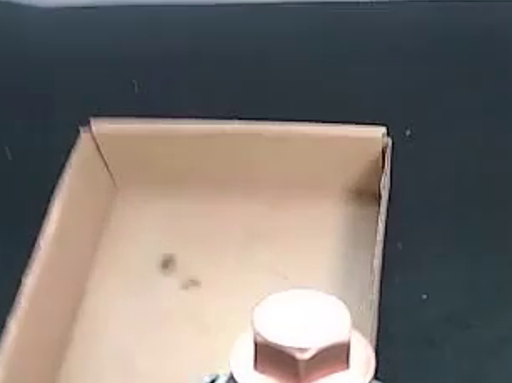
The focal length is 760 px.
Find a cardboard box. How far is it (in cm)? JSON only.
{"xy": [179, 220], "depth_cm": 41.0}
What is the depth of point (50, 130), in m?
0.464
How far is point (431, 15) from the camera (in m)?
0.481
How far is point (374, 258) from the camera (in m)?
0.383
